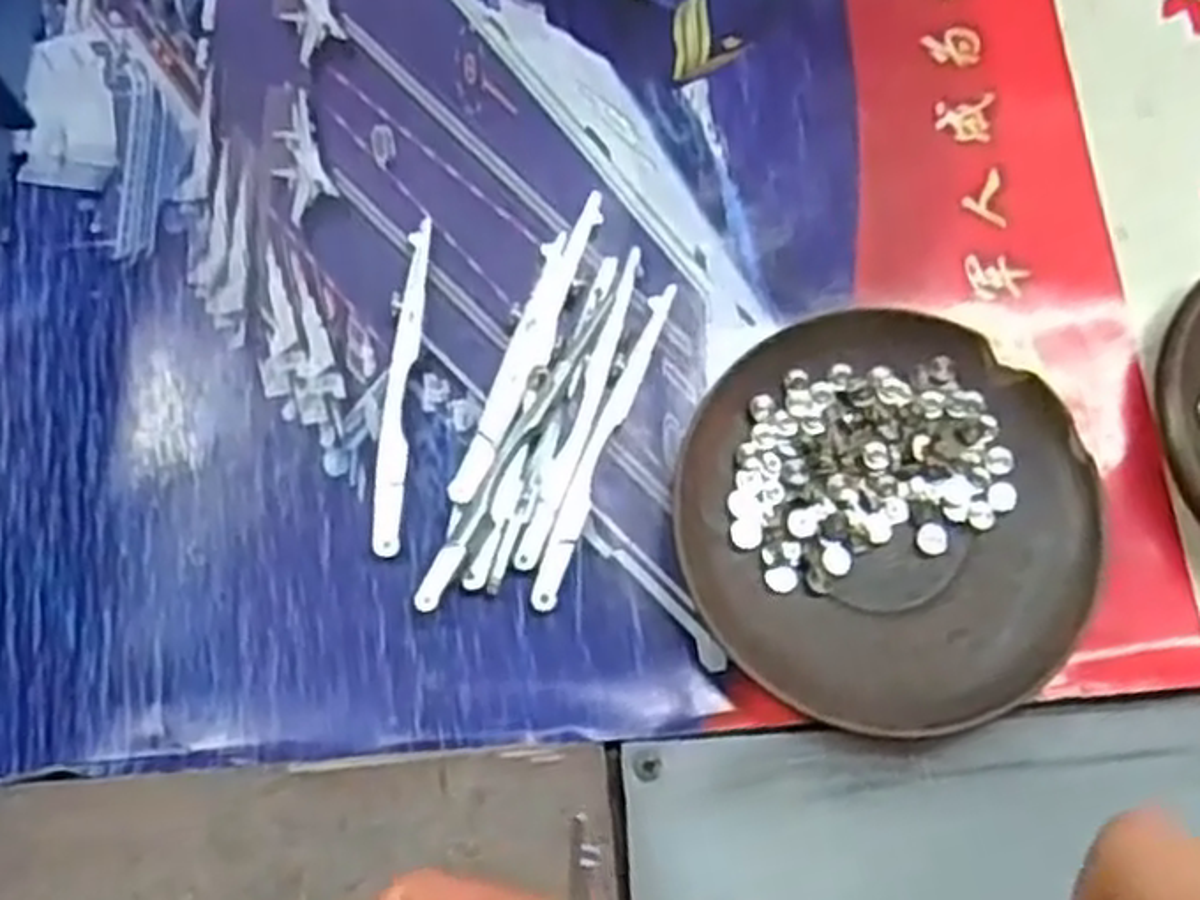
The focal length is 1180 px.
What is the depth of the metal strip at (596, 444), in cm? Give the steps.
Endpoints: (661, 293), (537, 612)
Physical span: about 9.8 cm
Span in the image = sqrt((661 - 537)^2 + (612 - 293)^2) = 342 px
Distance = focal length * physical span / span in the image = 1180 * 9.8 / 342 = 33.8 cm
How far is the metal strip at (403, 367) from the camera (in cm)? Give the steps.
Endpoints: (420, 221), (383, 557)
Physical span: about 9.8 cm
Span in the image = sqrt((420 - 383)^2 + (557 - 221)^2) = 338 px
Distance = focal length * physical span / span in the image = 1180 * 9.8 / 338 = 34.2 cm
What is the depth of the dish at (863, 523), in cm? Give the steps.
Endpoints: (671, 523), (1106, 523)
Physical span: about 12.1 cm
Span in the image = 1106 - 671 = 435 px
Distance = focal length * physical span / span in the image = 1180 * 12.1 / 435 = 32.8 cm
